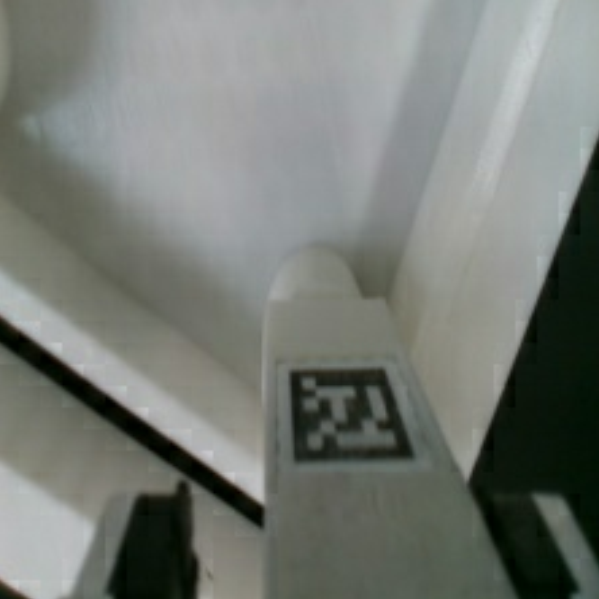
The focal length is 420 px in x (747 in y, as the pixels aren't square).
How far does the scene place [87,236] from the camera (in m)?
0.128

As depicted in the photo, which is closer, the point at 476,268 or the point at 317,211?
the point at 476,268

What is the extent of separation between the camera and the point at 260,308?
13.5 centimetres

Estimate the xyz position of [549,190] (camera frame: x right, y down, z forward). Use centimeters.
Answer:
(6.4, -1.6, 10.8)

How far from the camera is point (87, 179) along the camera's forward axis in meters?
0.126

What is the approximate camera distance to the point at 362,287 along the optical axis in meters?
0.136

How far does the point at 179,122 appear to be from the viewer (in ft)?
0.408

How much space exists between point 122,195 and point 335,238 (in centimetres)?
6.4

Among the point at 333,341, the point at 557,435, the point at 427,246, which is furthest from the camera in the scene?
the point at 557,435

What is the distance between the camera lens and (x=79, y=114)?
122mm

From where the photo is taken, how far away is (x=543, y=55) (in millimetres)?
102

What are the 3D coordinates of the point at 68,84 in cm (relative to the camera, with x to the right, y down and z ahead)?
(-6.5, -3.4, 12.1)

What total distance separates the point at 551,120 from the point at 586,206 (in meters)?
0.045

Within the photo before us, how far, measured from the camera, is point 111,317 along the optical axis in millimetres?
128

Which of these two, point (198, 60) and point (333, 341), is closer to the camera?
point (333, 341)

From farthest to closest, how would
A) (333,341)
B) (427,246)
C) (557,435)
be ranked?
(557,435) → (427,246) → (333,341)

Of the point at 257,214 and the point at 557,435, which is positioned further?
the point at 557,435

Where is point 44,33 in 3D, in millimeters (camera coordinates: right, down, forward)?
(-70, -41, 118)

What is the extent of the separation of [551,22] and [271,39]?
0.072 metres

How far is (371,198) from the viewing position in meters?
0.131

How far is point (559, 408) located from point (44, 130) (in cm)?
17.3

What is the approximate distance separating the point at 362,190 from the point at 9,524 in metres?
0.111
